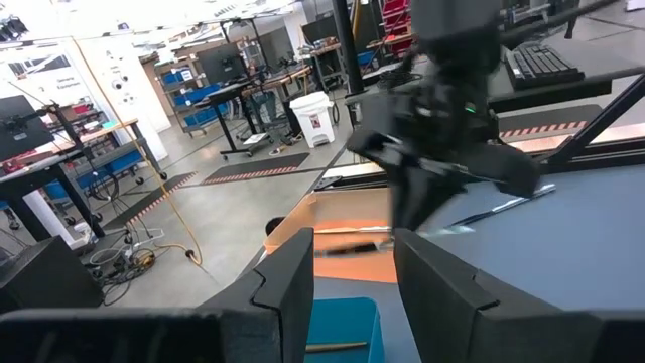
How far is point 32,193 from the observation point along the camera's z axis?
302.4 centimetres

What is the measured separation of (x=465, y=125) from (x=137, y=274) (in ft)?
10.124

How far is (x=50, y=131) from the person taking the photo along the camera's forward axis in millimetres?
2918

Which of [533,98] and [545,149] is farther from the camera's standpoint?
[533,98]

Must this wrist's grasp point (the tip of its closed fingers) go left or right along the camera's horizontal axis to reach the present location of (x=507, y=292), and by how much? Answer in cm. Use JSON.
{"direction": "right", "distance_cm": 2.6}

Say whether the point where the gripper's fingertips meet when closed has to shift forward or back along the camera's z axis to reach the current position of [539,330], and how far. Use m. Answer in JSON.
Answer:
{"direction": "back", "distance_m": 0.065}

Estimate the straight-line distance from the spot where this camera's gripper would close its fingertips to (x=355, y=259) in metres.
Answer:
0.401

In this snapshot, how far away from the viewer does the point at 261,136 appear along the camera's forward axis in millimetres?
5114

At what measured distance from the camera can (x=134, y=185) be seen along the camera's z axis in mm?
5009

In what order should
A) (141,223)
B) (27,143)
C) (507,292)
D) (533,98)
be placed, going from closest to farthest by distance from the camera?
(507,292) < (533,98) < (27,143) < (141,223)

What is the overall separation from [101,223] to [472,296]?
185.07 inches

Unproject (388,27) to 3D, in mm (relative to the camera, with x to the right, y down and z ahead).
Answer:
(949, -2361, 4889)

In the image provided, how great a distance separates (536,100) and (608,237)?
58.2 cm

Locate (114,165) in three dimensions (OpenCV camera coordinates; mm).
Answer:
(-2628, -235, 4033)

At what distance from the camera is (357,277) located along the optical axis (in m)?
0.512

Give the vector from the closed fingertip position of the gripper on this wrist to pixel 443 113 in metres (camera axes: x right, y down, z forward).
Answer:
(0.082, -0.074, 0.144)

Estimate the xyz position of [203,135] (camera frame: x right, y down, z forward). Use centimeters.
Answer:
(-236.1, -94.7, 628.8)

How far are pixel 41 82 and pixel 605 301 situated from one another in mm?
6249

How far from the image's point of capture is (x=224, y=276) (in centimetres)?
232.6

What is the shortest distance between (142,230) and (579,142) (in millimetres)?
3842

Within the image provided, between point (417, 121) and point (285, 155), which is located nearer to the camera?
point (417, 121)

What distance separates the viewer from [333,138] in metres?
4.246

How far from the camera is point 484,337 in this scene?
5.7cm

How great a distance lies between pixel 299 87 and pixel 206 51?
151.0cm

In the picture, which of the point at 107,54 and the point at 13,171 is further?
the point at 107,54

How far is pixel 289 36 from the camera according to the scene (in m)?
5.533

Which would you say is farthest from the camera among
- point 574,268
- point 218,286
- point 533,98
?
point 218,286
